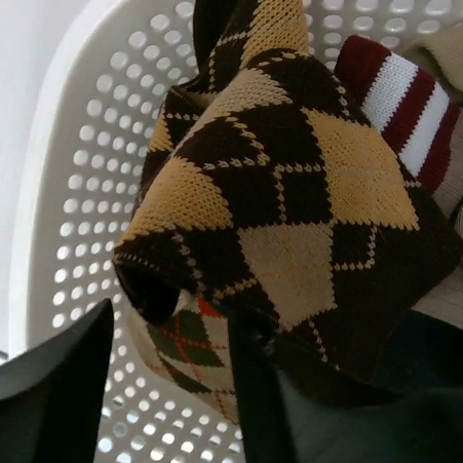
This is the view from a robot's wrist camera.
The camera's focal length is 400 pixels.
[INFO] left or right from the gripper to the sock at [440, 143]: right
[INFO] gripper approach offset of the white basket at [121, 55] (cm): 10
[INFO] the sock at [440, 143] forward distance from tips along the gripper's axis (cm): 3
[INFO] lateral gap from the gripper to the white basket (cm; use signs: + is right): -2
